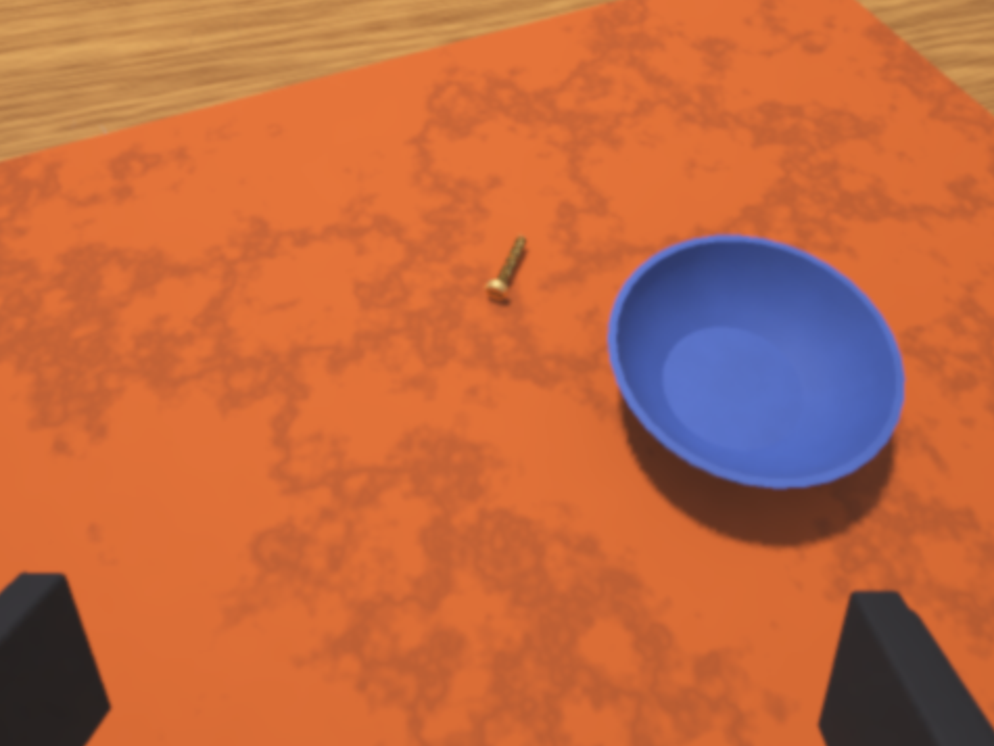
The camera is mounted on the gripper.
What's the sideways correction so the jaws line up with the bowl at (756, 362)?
right by 9.3 cm
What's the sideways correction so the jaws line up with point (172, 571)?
left by 11.7 cm
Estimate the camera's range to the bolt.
28.5 cm
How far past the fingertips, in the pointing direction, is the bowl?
19.7 cm
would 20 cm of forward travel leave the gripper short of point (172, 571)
no
